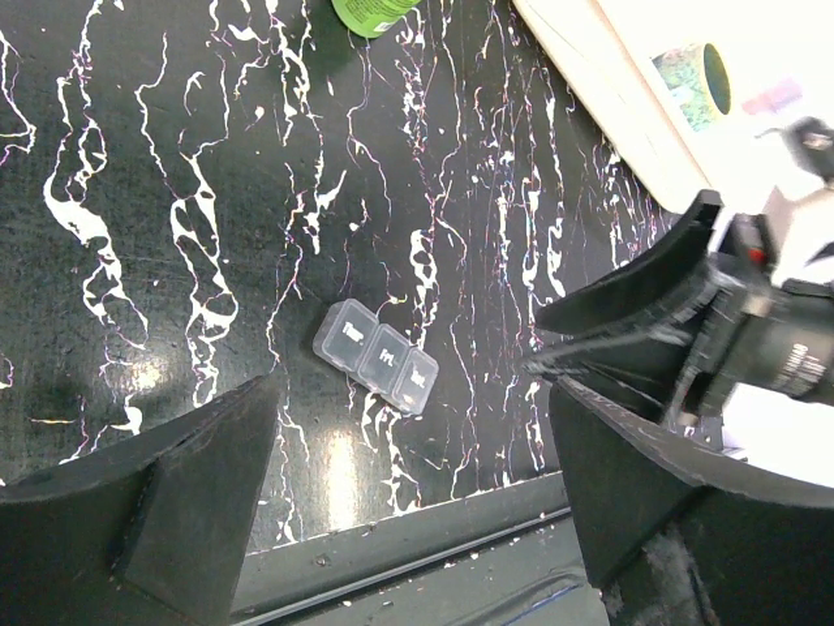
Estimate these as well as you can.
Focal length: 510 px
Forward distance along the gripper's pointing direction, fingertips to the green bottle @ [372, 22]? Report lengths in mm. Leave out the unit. 298
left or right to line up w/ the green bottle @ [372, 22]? left
